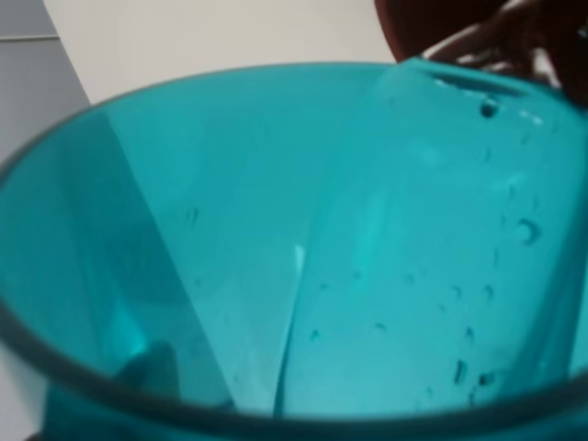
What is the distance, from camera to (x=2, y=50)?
54.5cm
